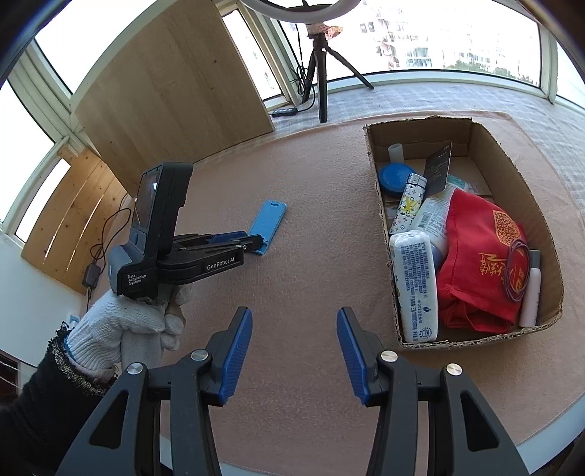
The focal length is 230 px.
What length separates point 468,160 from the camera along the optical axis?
22.5cm

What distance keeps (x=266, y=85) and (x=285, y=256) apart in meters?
0.49

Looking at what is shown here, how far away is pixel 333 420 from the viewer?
6.39 inches

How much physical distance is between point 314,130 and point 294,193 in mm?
162

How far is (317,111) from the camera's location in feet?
1.40

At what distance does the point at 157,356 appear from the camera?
184 mm

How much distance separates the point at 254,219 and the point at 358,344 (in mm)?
264

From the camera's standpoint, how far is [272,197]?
0.33 meters

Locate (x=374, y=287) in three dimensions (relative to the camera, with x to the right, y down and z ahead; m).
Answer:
(0.080, 0.033, 0.212)

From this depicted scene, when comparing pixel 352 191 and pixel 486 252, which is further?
pixel 352 191

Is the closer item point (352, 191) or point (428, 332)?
point (428, 332)

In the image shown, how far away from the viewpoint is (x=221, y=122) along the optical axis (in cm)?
42.5

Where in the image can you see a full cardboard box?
[385, 223]

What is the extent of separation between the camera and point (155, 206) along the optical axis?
14.8cm

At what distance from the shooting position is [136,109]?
37.7 centimetres

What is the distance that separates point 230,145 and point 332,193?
0.32 meters

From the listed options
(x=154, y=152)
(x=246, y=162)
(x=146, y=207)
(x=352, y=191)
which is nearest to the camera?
(x=146, y=207)

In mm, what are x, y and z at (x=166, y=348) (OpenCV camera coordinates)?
(-133, 98, 194)
